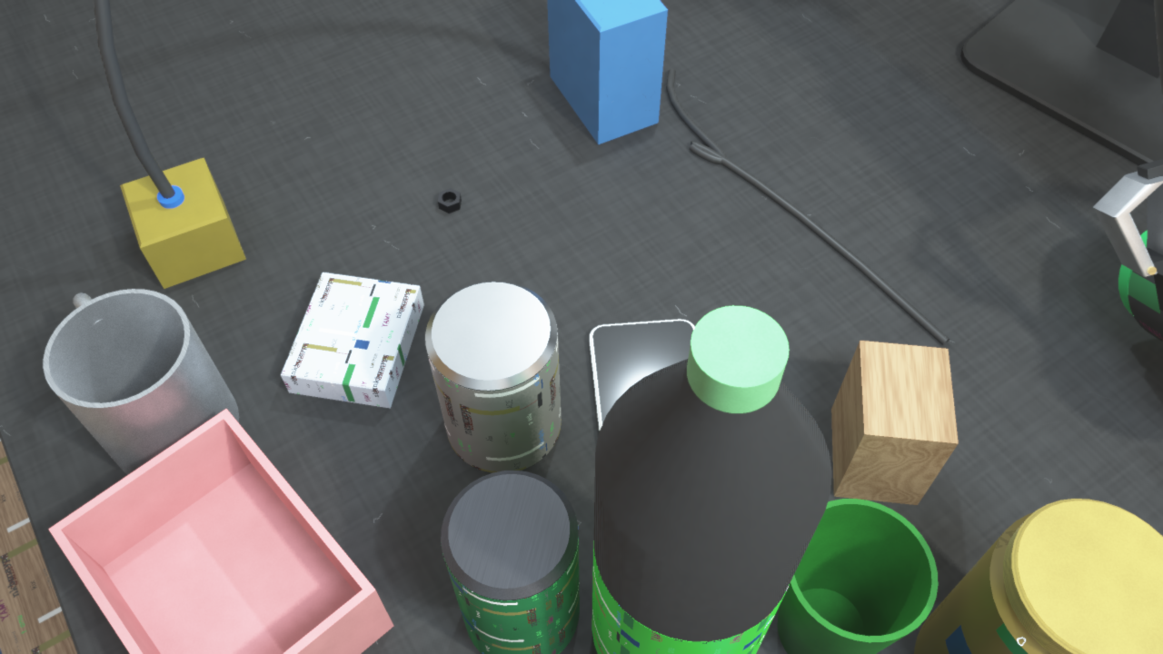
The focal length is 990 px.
Please tell me whether the cup at (858,582) or the nut at (448,196) is farther from the camera.
Answer:
nut
Give me the range from the camera to the bin at (218,557). I need it in m. Digits only.
Answer:
0.589
What's the z-distance of point (215,231) from the camera? I need it in m. Digits only.
Answer:
0.684
